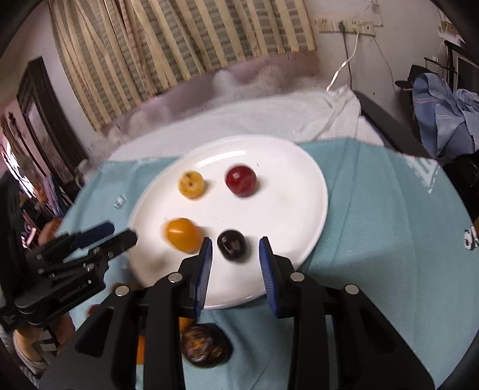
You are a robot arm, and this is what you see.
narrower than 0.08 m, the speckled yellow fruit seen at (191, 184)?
yes
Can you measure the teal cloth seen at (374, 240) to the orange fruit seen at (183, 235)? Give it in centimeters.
18.6 cm
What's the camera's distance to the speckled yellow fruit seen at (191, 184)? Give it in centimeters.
24.9 cm
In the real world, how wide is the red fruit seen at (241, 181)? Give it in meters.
0.037 m
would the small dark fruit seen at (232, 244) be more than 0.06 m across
no
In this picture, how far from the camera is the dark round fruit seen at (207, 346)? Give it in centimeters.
11.3 cm
